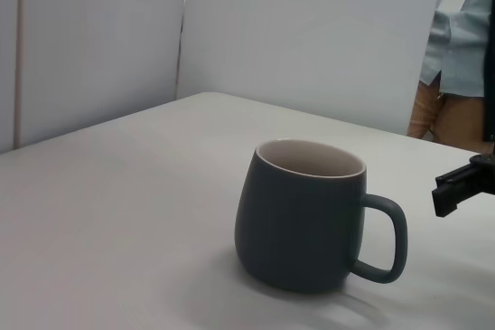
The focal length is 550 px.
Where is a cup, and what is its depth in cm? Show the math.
Position in the image: (303, 198)
Edges: (239, 207), (407, 231)
Span in the image = √((407 − 239)² + (231 − 207)²) = 170 px
Actual span ≈ 12.0 cm
Depth = focal length × actual span ÷ span in the image = 550 × 12.0 ÷ 170 = 38.8 cm
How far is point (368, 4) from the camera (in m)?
0.85
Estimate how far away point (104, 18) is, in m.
0.70
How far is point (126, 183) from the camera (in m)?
0.52
